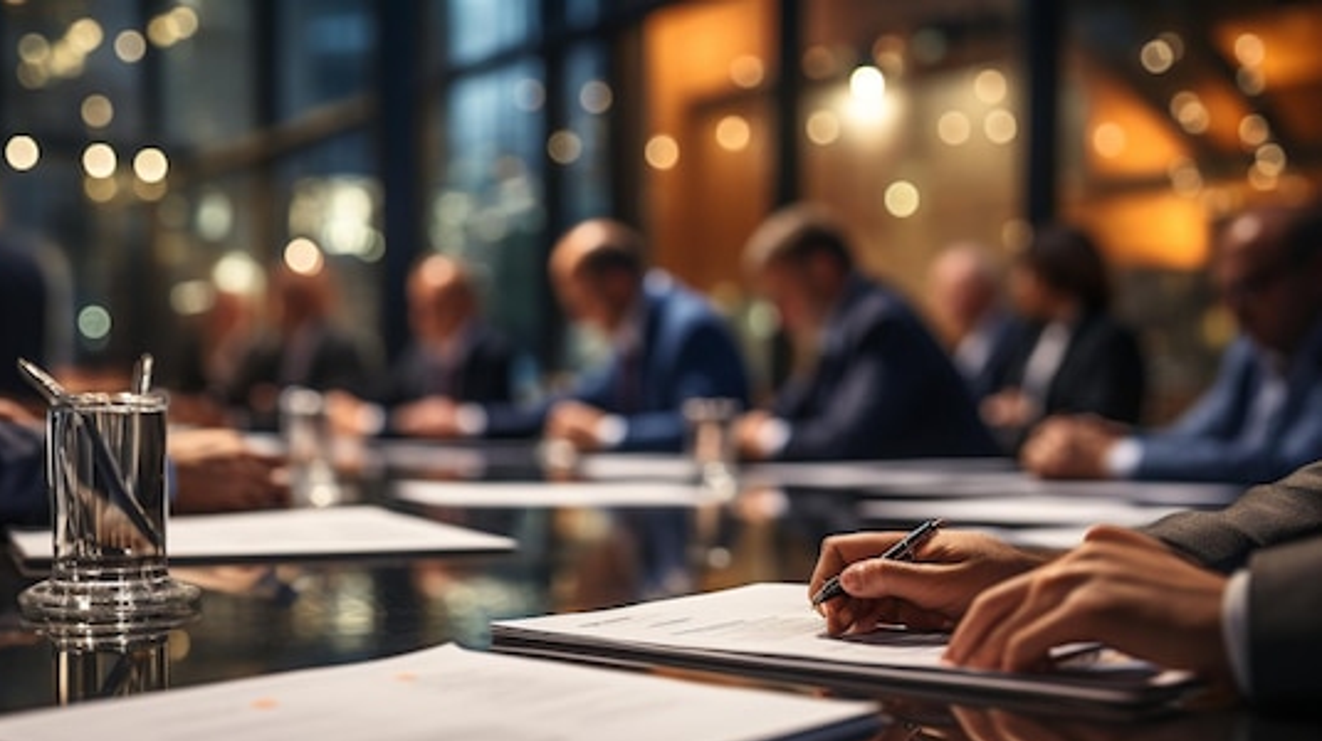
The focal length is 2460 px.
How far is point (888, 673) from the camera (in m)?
1.010
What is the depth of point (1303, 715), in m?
0.947
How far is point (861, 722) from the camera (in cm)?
94.2
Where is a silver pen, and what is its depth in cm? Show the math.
Location: (888, 554)
Edges: (811, 601), (940, 522)
Apparent size = sqrt((940 - 811)**2 + (601 - 522)**2) = 151 px
Actual size ~ 6.9 cm
Depth = focal length * actual size / apparent size = 2460 * 6.9 / 151 = 112.4 cm
